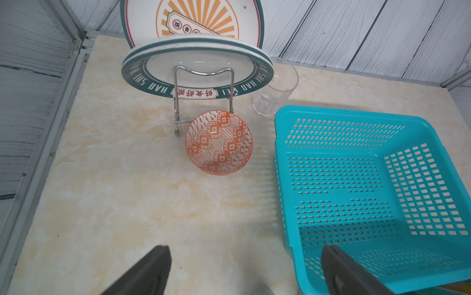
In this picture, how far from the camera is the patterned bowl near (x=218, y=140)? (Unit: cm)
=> 33.2 cm
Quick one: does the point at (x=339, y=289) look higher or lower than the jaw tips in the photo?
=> lower
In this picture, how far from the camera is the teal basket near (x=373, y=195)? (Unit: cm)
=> 37.1 cm
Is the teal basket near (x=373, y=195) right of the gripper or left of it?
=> right
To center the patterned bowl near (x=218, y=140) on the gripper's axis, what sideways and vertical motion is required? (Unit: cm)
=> left 4.6 cm / down 3.6 cm
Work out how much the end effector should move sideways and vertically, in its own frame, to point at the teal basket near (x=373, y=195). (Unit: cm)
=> right 29.8 cm / down 15.2 cm
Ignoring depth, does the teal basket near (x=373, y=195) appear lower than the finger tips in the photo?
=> no
